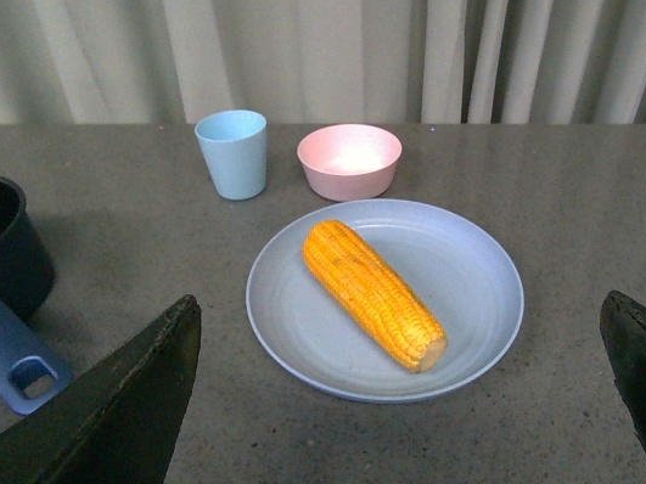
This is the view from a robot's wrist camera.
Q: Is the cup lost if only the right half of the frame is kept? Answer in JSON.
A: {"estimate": "yes"}
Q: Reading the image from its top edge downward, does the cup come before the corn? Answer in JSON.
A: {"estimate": "yes"}
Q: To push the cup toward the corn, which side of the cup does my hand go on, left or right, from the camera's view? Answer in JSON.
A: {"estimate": "left"}
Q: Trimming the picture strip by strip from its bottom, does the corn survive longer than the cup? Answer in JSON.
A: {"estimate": "no"}
